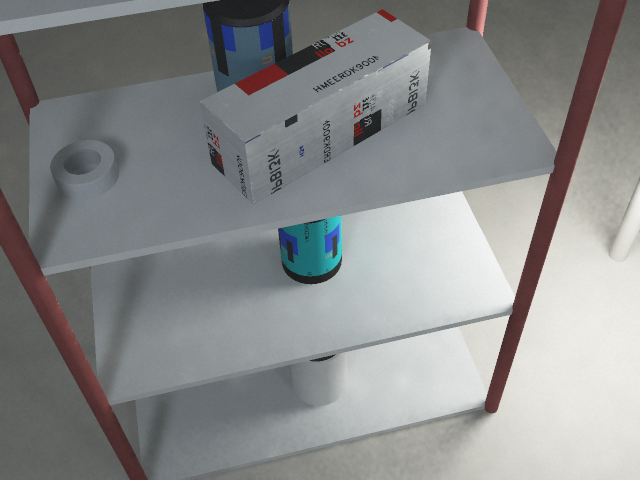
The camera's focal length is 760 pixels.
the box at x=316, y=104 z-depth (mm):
615
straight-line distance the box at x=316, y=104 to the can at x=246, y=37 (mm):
86
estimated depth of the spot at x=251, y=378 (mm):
1035
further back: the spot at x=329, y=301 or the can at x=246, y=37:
spot at x=329, y=301
